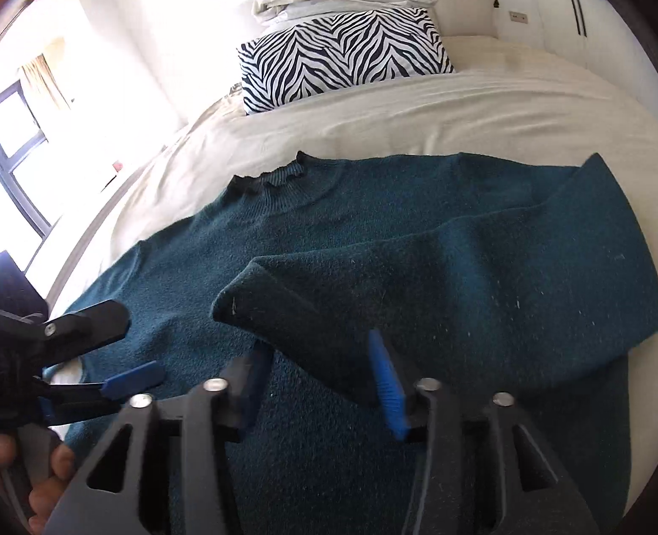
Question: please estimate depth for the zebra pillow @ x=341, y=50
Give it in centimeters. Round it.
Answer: approx. 53 cm

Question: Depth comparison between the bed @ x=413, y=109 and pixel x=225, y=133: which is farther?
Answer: pixel x=225, y=133

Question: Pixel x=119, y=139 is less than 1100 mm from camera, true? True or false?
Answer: false

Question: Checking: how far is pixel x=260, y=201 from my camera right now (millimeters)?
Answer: approx. 250 mm

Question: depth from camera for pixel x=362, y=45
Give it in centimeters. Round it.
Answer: approx. 51 cm

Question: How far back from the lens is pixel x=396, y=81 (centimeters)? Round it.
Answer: approx. 52 cm

